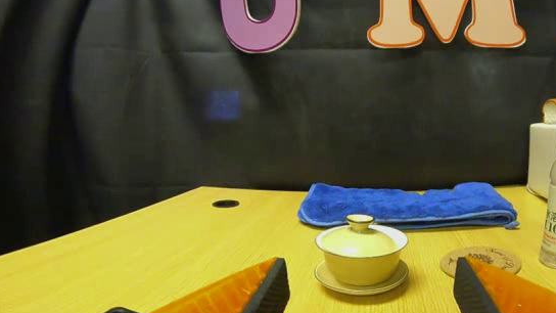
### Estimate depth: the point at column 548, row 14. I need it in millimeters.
Around 451 mm

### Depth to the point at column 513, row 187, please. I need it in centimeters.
Around 55.5 cm

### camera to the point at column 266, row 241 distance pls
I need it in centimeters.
Around 44.1 cm

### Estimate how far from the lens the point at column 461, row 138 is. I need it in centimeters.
Around 58.3 cm

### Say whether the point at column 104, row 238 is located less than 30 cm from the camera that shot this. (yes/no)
No

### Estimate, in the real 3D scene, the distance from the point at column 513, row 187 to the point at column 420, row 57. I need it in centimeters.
Around 37.5 cm

